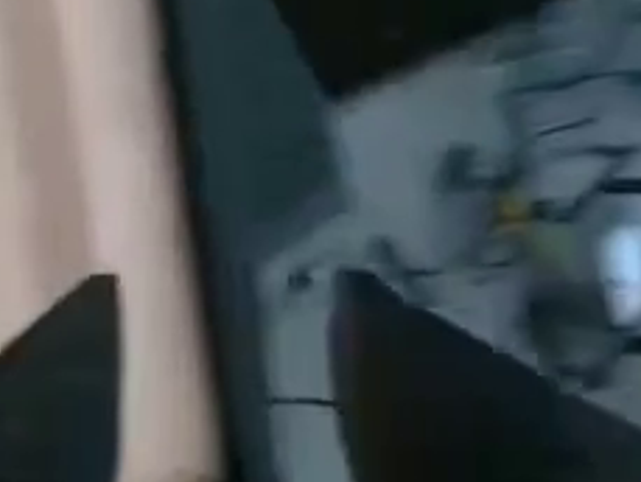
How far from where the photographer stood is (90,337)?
0.272 feet

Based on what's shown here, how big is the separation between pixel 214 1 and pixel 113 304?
1.017ft

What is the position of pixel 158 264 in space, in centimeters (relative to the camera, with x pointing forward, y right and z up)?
(37.2, -6.8, -1.0)

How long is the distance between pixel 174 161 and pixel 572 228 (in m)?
2.510

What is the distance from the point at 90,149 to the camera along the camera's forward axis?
33.8 cm

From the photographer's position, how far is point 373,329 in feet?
0.310

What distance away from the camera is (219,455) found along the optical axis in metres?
0.408

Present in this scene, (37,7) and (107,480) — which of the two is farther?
(37,7)

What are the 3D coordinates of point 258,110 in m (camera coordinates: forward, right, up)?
(0.411, -0.029, 0.059)

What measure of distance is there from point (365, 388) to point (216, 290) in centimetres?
30.1

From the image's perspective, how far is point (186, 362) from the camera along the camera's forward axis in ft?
1.274

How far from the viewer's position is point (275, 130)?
1.385 feet

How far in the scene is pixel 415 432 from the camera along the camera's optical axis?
86 millimetres

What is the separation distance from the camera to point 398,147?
211.9 centimetres

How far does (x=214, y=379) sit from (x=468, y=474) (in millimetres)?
334

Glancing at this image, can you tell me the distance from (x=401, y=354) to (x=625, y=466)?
0.078 ft

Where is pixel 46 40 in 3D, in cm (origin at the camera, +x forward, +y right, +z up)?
(31.6, -10.0, 7.3)

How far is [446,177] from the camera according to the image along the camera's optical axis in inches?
90.12

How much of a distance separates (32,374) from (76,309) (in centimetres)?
1.6
